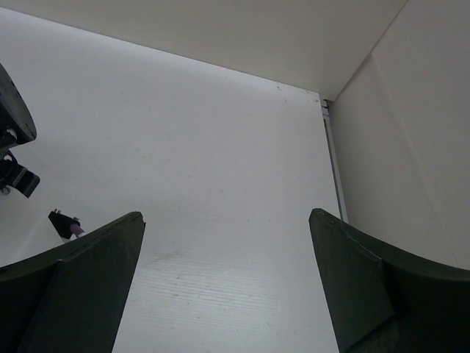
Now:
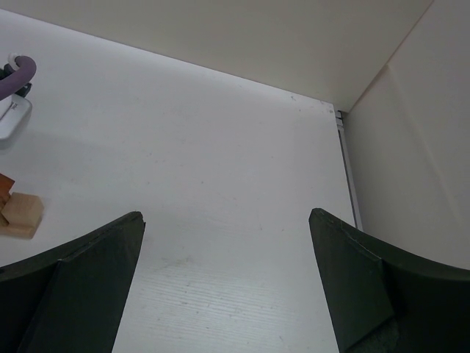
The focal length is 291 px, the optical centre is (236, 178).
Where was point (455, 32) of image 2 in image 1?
[435, 23]
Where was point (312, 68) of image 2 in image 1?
[297, 58]
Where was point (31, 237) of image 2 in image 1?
[21, 237]
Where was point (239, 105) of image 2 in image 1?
[225, 97]
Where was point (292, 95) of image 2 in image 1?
[278, 86]
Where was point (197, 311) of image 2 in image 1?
[188, 302]
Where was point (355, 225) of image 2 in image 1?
[341, 217]
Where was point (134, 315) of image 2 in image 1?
[126, 309]
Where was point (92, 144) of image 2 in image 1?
[78, 141]
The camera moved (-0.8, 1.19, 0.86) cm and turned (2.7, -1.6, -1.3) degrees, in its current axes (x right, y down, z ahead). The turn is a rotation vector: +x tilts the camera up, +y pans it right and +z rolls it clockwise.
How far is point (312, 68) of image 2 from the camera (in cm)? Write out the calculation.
Match in image 1: (297, 58)
Lens distortion: small
With the camera's turn undone = (297, 58) rotated by (-2.7, 1.6, 1.3) degrees = (307, 75)
Disparity in y = 75 - 68 = 7 px, too small to triangulate
Depth by eye ≈ 64.2 cm
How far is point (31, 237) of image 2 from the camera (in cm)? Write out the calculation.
Match in image 1: (21, 237)
Lens distortion: small
With the camera's turn undone = (21, 237) rotated by (-2.7, 1.6, 1.3) degrees = (30, 245)
Disparity in y = 245 - 237 = 8 px, too small to triangulate
Depth by eye ≈ 36.6 cm
